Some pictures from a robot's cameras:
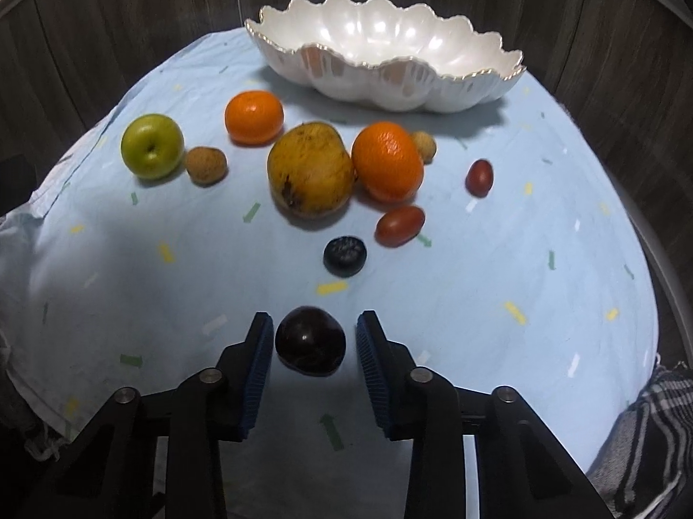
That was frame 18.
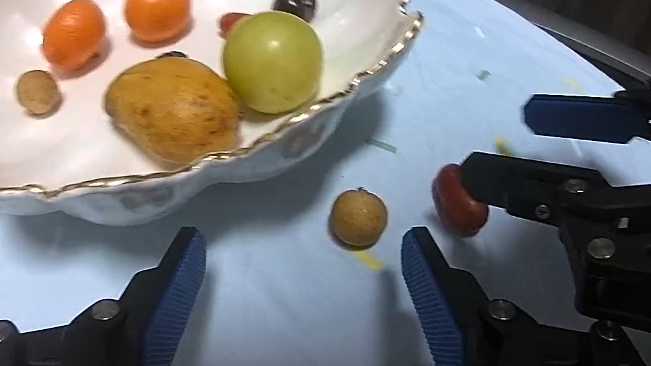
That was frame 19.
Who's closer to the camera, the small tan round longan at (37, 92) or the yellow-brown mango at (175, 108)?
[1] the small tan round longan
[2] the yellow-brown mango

2

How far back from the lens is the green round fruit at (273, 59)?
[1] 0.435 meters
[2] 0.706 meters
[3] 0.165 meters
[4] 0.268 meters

3

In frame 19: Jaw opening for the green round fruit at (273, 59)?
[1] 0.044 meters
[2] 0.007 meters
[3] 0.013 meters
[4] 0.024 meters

1

